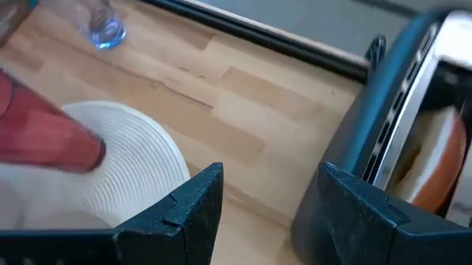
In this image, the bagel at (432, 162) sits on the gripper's right.
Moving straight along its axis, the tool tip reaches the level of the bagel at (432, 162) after 40 mm.
